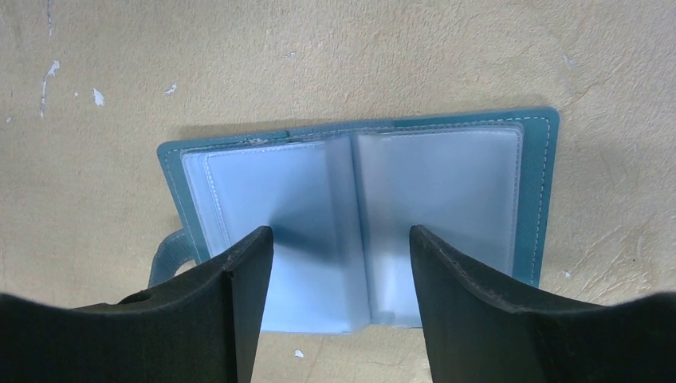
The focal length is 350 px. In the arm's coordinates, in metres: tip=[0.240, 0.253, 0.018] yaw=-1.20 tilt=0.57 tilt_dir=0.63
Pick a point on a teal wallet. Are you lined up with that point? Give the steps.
Teal wallet: pixel (341, 183)
Spot straight below the gripper: (341, 230)
Error right in the image: about 0.000 m
Error up in the image: about 0.022 m
Image right, in the arm's axes = (cos(yaw), sin(yaw)) = (cos(-1.20), sin(-1.20)) = (0.362, -0.932)
Image up, in the arm's axes = (-sin(yaw), cos(yaw)) = (0.932, 0.362)
Move = error right * image right + error up * image up = 0.000 * (0.362, -0.932) + 0.022 * (0.932, 0.362) = (0.021, 0.008) m
New position = tip + move = (0.240, 0.253) + (0.021, 0.008) = (0.261, 0.261) m
Length of the move = sqrt(0.021^2 + 0.008^2) = 0.022 m
Lined up (within 0.02 m)? 0.022 >= 0.02, so no
